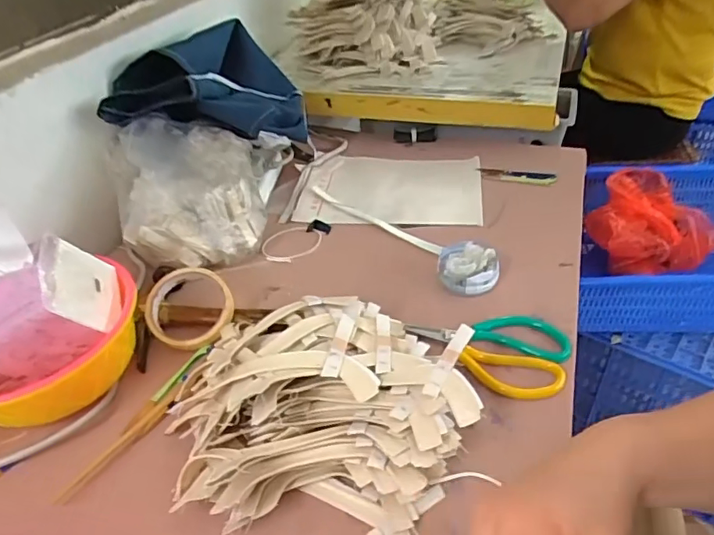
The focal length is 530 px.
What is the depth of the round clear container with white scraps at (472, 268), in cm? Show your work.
Edge pixels: (437, 268), (500, 268)
Real span ≈ 7.3 cm
Span in pixels = 500 − 437 = 63 px
Distance from the camera = focal length × real span / span in pixels = 530 × 7.3 / 63 = 61.4 cm
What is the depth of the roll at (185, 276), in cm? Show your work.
Edge pixels: (143, 310), (234, 310)
Real span ≈ 9.7 cm
Span in pixels = 234 − 143 = 91 px
Distance from the camera = focal length × real span / span in pixels = 530 × 9.7 / 91 = 56.5 cm
